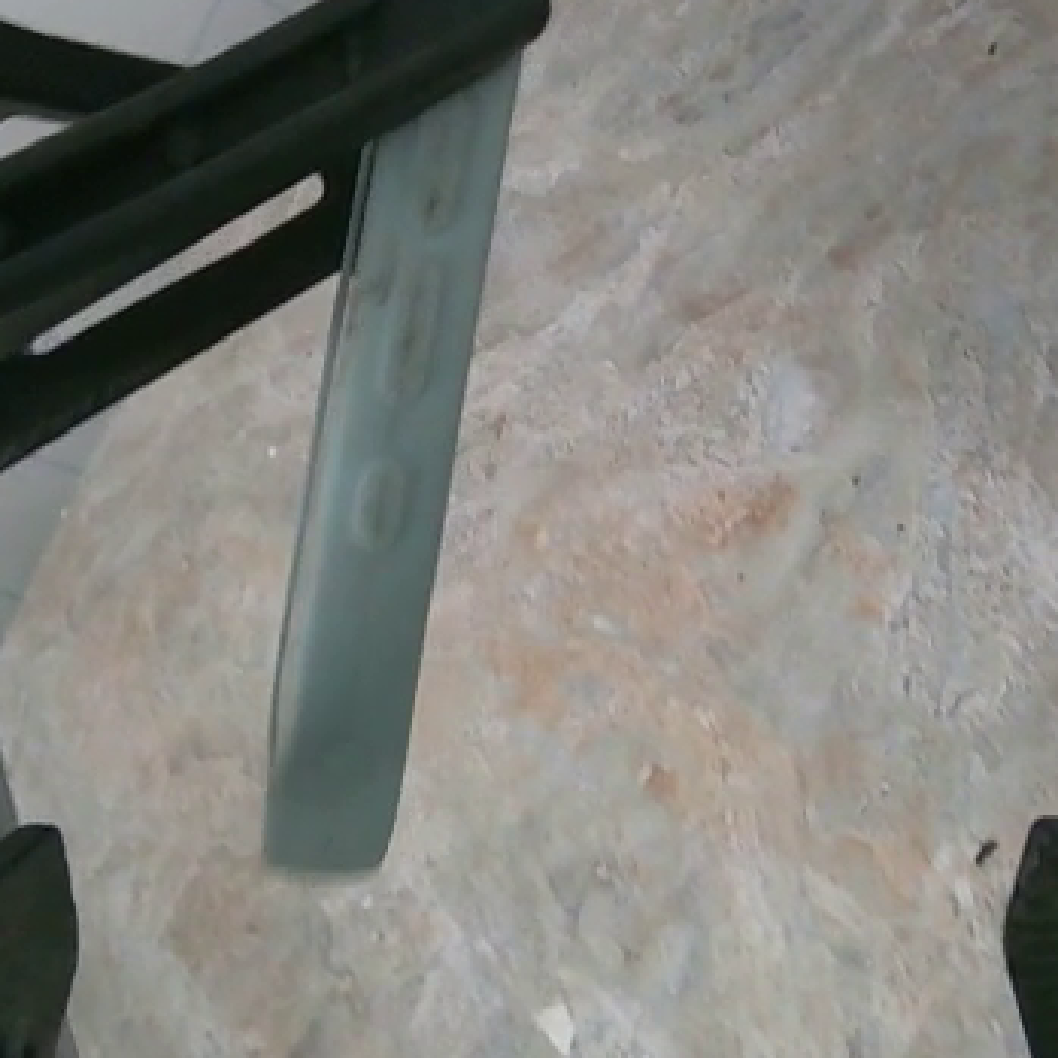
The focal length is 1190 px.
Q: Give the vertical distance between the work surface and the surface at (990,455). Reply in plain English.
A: Relative to the work surface, the height of the surface at (990,455) is 0.0 inches.
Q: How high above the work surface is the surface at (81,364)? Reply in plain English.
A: Measured up from the work surface, the surface at (81,364) is at 5.7 inches.
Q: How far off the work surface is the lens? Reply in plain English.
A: The lens's height over the work surface is 7.6 inches.
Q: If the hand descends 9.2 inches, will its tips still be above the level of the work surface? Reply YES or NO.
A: NO.
